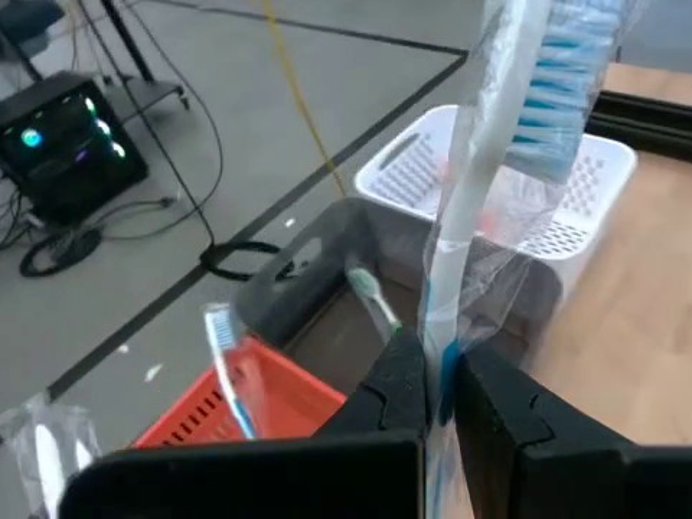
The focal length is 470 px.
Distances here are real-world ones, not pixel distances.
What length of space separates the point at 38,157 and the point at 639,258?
91.22 inches

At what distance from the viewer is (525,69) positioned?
0.080 metres

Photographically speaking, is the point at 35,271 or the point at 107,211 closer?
the point at 35,271

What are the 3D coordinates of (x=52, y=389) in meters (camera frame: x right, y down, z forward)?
(-0.917, 0.412, 1.556)

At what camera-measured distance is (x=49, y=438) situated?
29.2 cm

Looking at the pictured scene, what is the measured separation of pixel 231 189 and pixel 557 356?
1.939m

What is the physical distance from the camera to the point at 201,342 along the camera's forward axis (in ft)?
5.077

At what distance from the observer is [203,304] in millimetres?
1662

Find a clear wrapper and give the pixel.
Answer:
[479, 202]

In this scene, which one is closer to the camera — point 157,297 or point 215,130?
point 157,297

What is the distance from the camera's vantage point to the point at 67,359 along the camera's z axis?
1.639 metres

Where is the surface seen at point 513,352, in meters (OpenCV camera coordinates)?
(0.129, 0.071, 0.346)

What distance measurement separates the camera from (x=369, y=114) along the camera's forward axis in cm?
232.8

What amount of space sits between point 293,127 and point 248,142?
232 millimetres

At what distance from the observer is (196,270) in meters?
1.799

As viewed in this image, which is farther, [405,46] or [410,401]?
[405,46]

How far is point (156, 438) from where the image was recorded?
30.8 cm

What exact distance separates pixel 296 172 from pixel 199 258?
612mm
